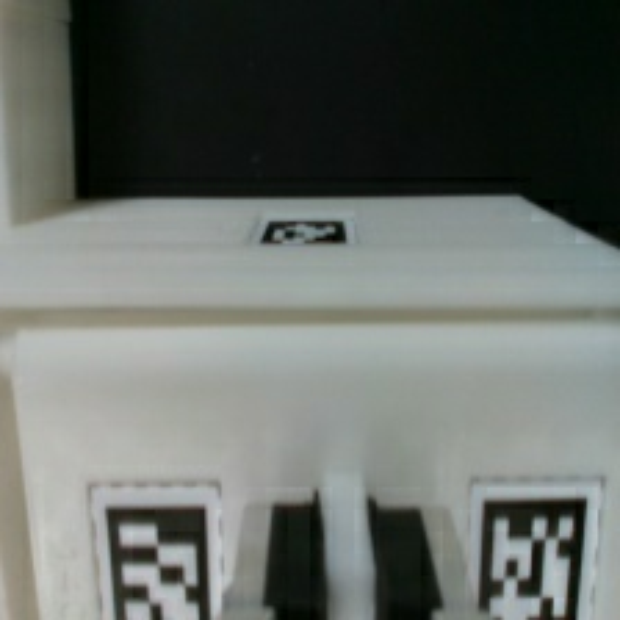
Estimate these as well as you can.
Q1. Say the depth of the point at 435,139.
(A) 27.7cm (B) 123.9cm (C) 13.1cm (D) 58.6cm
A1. (C) 13.1cm

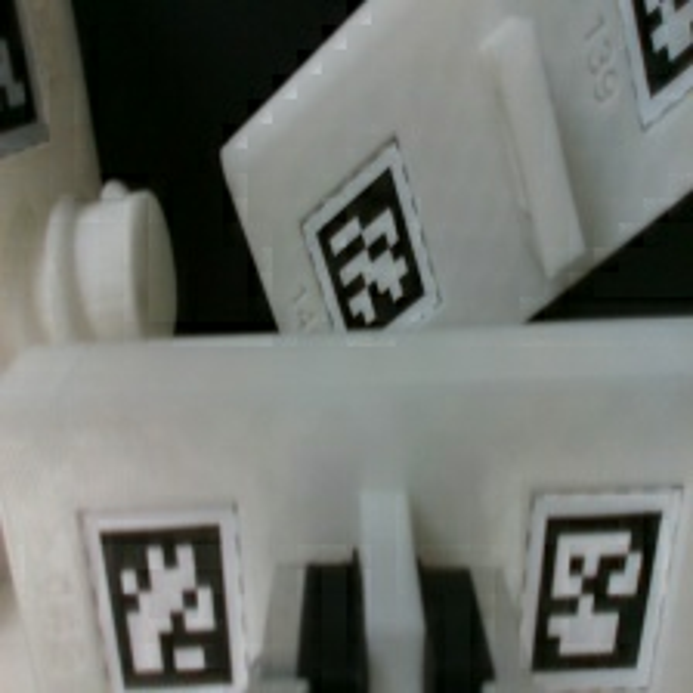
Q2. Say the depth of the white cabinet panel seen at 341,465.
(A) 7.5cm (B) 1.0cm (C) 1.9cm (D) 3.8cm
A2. (A) 7.5cm

